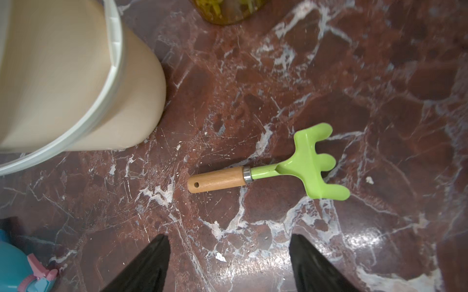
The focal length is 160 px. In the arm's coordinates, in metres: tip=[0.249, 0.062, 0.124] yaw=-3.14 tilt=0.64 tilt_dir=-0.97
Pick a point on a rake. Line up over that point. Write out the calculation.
Rake: pixel (266, 174)
Spot straight below the gripper: (267, 195)
Offset right in the picture ≈ 0.002 m
Offset up in the picture ≈ 0.026 m
Picture right, in the arm's axes = (cos(yaw), sin(yaw)) = (cos(-3.14), sin(-3.14)) = (-1.000, -0.002)
Picture up, in the arm's axes = (-sin(yaw), cos(yaw)) = (0.002, -1.000)
Move = offset right · picture right + offset up · picture up = 0.002 · (-1.000, -0.002) + 0.026 · (0.002, -1.000) = (-0.002, -0.026) m
New position = tip + move = (0.249, 0.062) + (-0.002, -0.026) = (0.247, 0.036) m
Distance to move = √((-0.002)² + (-0.026)²) = 0.026 m
Lined up to begin with (within 0.02 m)? 0.026 ≥ 0.02, so no
